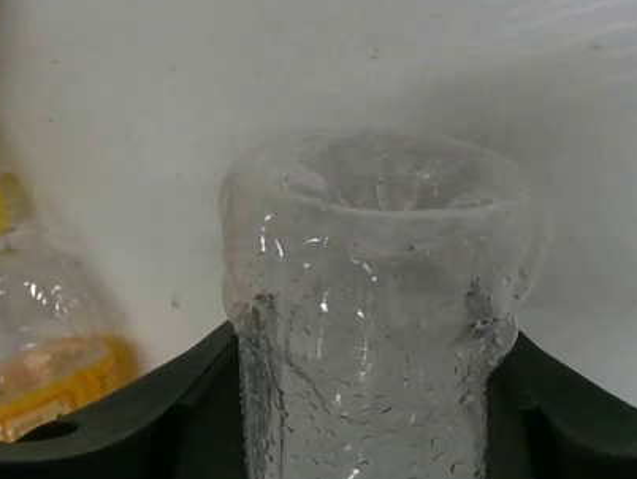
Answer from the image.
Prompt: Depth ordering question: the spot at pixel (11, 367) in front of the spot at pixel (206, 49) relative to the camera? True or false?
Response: False.

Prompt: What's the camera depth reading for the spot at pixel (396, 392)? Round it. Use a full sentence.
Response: The spot at pixel (396, 392) has a depth from the camera of 11cm.

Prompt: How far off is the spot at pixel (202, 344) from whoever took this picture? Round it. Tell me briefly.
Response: The depth at the spot at pixel (202, 344) is 12cm.

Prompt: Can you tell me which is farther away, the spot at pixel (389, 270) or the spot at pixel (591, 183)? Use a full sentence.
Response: For the spot at pixel (389, 270) versus the spot at pixel (591, 183), the deeper object is the spot at pixel (591, 183).

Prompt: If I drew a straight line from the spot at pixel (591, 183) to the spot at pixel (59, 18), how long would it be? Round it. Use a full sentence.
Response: The Euclidean distance from the spot at pixel (591, 183) to the spot at pixel (59, 18) measures 14cm.

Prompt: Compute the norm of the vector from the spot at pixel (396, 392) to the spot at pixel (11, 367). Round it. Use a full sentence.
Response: Going straight from the spot at pixel (396, 392) to the spot at pixel (11, 367) covers 13cm.

